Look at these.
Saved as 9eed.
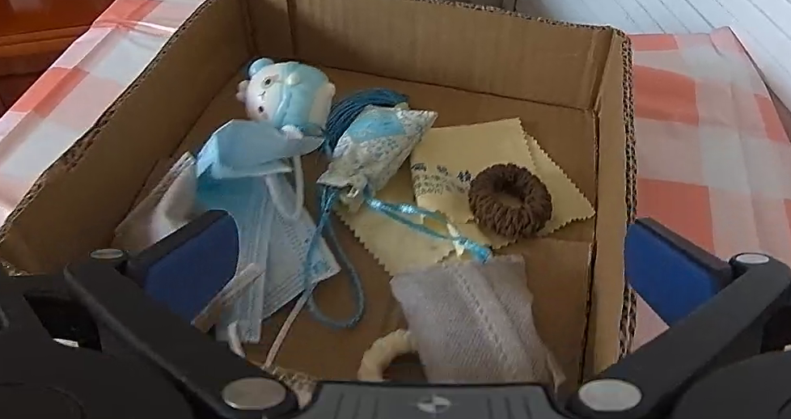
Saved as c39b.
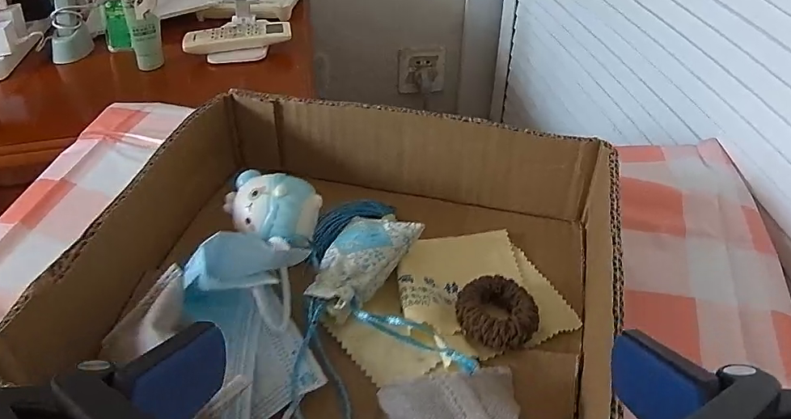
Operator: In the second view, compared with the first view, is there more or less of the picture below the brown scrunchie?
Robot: Less
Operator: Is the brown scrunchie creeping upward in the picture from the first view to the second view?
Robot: No
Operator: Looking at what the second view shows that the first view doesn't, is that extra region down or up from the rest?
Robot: Up
